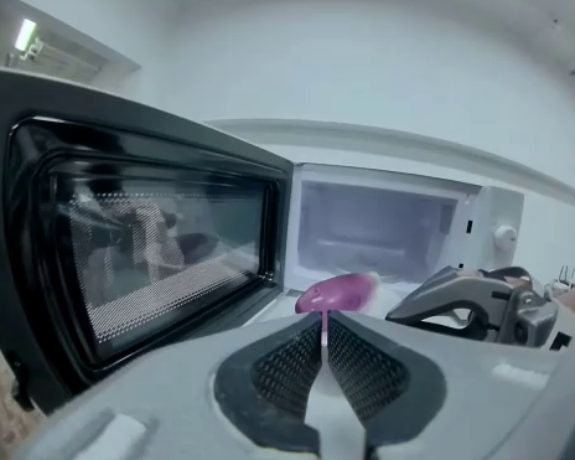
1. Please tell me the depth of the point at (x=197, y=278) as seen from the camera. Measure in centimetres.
around 20.1 cm
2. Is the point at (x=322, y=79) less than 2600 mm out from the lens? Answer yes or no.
yes
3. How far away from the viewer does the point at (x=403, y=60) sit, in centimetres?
around 89.1 cm
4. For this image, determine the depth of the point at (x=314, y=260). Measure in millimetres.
around 403 mm
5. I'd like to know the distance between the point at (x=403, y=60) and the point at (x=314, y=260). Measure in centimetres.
around 159.1 cm
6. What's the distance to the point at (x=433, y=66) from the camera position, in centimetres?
around 82.6 cm
